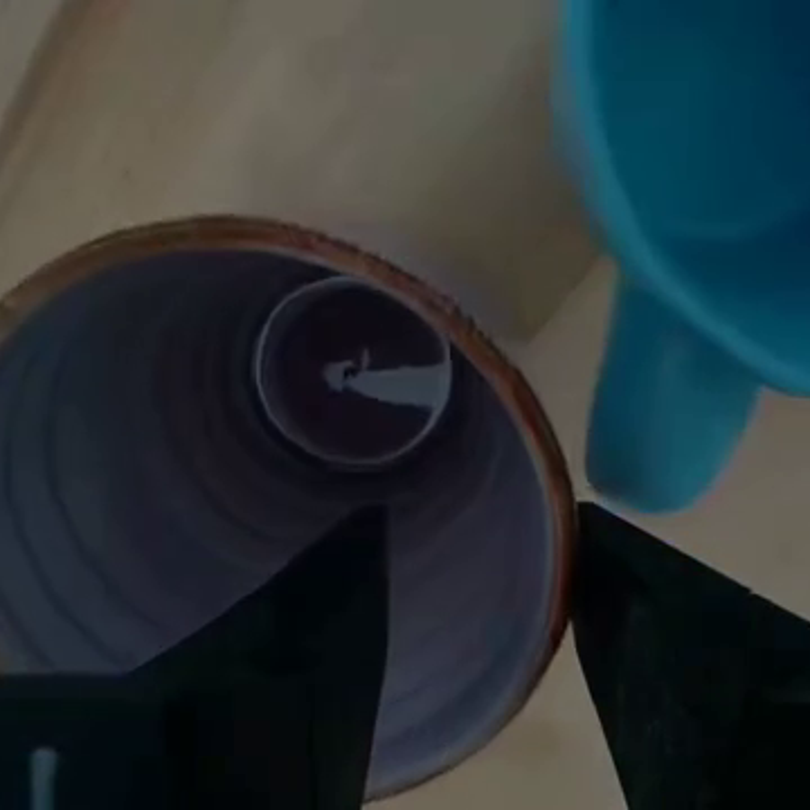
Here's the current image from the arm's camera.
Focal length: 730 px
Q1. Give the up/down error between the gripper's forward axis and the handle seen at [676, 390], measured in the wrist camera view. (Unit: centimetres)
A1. Offset is 2.6 cm up.

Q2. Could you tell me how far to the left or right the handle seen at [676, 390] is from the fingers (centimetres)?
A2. It's 2.3 cm right.

